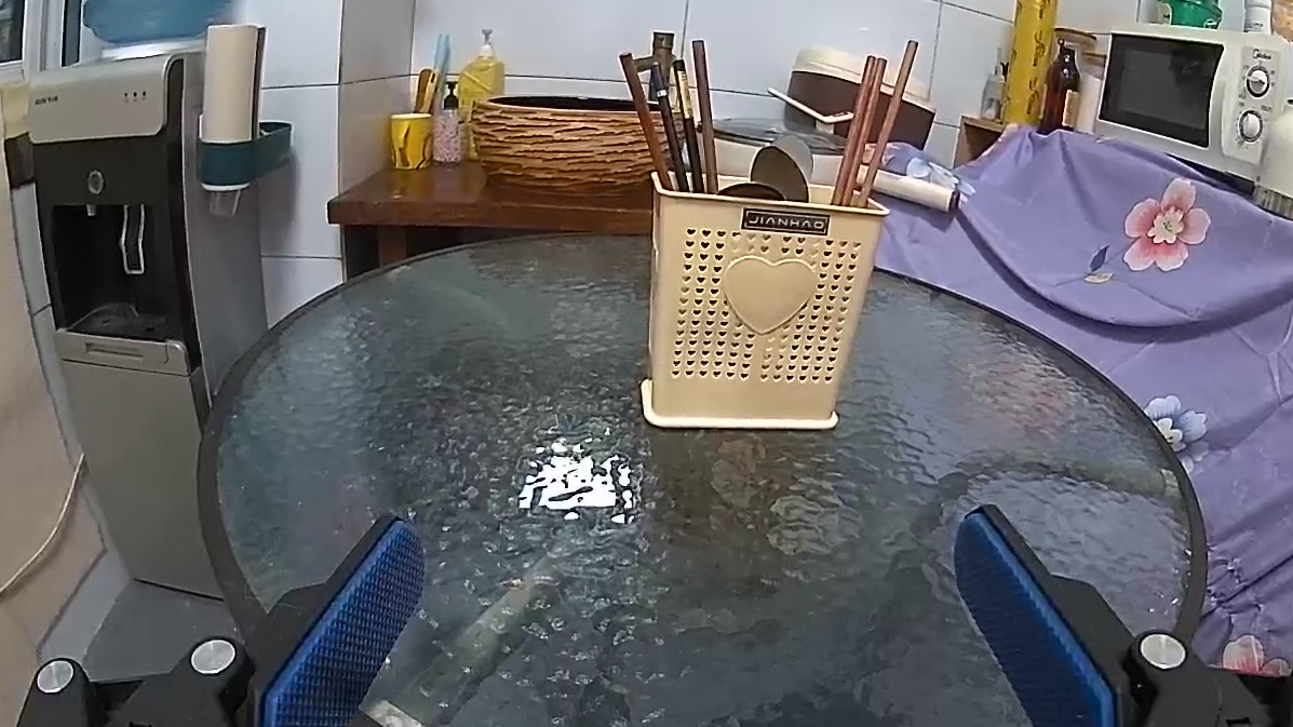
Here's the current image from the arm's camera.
1. Would the purple floral cloth at (1234,301) have to shift to the right or to the left to be centred horizontally in the shot?
left
2. Considering only the image's vertical axis, to reach the cream utensil holder at (764,318), which way does the woven basket at (564,139) need to move?
down
3. Is the cream utensil holder at (764,318) narrow enough for a 7 inches grip? (Y/N)
Y
4. Does the woven basket at (564,139) lie farther from the camera than the purple floral cloth at (1234,301), or closer to it?
farther
5. which way does the woven basket at (564,139) need to move to get to the cream utensil holder at (764,318)? left or right?
right
